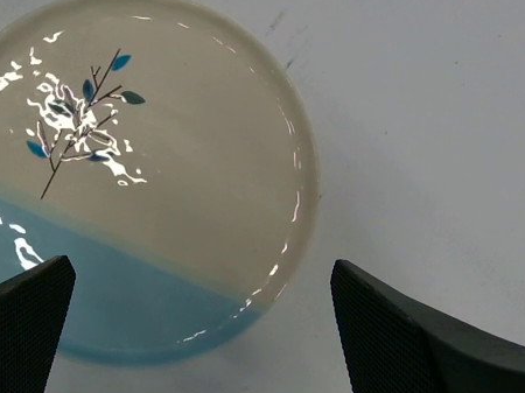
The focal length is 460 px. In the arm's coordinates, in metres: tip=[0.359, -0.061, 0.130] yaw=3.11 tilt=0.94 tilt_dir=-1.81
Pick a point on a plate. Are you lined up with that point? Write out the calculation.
Plate: at (124, 134)
Spot straight below the gripper: (152, 249)
Error right in the picture ≈ -0.017 m
Error up in the picture ≈ 0.063 m
Picture right, in the arm's axes = (cos(yaw), sin(yaw)) = (cos(3.11), sin(3.11)) = (-1.000, 0.032)
Picture up, in the arm's axes = (-sin(yaw), cos(yaw)) = (-0.032, -1.000)
Move = error right × picture right + error up × picture up = -0.017 × (-1.000, 0.032) + 0.063 × (-0.032, -1.000) = (0.015, -0.064) m
New position = tip + move = (0.359, -0.061) + (0.015, -0.064) = (0.374, -0.125) m
Length of the move = √(0.015² + (-0.064)²) = 0.066 m
Lined up (within 0.02 m)? 0.066 ≥ 0.02, so no
